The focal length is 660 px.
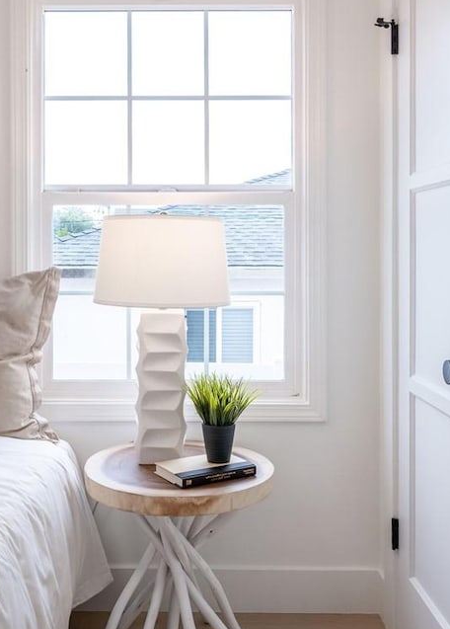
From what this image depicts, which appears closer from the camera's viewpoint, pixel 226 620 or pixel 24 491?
pixel 24 491

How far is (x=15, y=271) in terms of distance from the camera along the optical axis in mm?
2320

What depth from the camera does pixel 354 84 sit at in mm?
2308

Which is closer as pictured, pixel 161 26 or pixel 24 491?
pixel 24 491

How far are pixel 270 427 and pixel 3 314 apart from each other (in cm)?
100

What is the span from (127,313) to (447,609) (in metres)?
1.36

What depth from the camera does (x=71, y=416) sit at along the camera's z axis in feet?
7.74

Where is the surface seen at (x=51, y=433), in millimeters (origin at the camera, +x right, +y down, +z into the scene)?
(-567, 390, 2172)

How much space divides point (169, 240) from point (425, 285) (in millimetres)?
746

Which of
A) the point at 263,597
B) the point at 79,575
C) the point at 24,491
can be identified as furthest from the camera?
the point at 263,597

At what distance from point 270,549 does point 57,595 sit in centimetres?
94

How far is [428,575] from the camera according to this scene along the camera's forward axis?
1965 millimetres

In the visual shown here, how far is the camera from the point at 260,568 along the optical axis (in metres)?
2.41

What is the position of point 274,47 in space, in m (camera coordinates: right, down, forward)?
(0.18, -0.97, 2.38)

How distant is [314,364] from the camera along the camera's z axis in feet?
7.80

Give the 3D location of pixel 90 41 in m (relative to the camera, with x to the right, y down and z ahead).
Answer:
(-0.49, -1.00, 2.36)

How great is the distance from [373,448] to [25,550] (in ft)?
4.36

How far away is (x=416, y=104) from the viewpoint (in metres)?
1.98

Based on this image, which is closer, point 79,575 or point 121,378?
point 79,575

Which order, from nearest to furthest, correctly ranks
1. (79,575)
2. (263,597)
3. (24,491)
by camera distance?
(24,491), (79,575), (263,597)

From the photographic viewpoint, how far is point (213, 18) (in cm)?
236

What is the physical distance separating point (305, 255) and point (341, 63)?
2.25 feet

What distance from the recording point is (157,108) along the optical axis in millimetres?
2383
